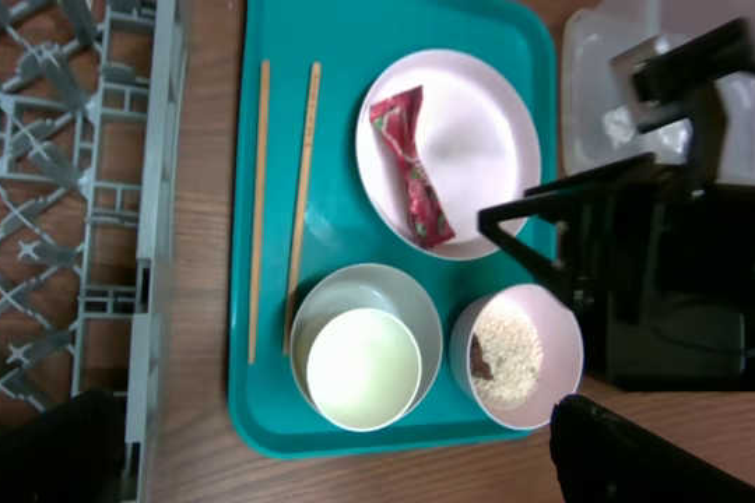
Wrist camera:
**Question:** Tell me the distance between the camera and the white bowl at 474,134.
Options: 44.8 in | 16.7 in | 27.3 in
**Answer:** 16.7 in

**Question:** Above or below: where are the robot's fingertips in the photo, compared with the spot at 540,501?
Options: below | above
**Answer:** above

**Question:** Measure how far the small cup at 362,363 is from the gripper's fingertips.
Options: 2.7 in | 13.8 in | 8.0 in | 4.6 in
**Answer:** 8.0 in

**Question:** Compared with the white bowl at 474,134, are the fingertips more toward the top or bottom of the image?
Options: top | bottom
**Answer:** bottom

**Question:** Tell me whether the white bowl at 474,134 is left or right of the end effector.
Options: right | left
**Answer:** right

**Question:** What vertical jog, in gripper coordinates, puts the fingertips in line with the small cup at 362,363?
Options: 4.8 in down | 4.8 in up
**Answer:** 4.8 in down

